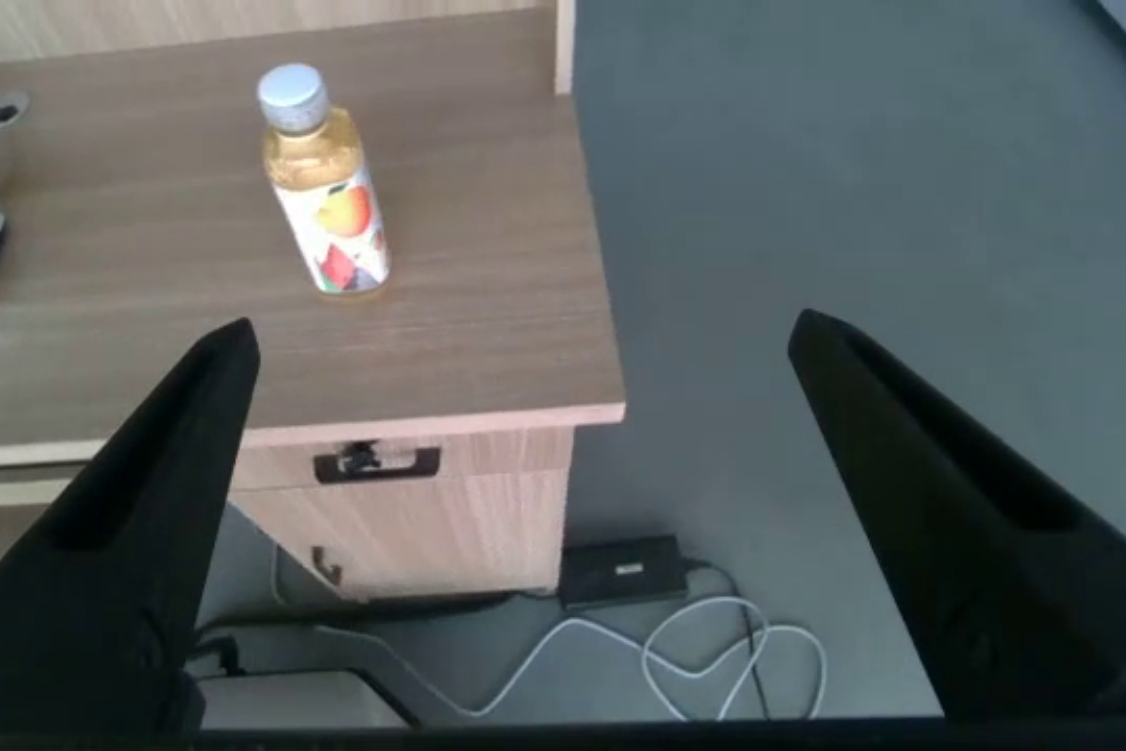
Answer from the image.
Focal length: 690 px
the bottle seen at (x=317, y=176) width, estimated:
59mm
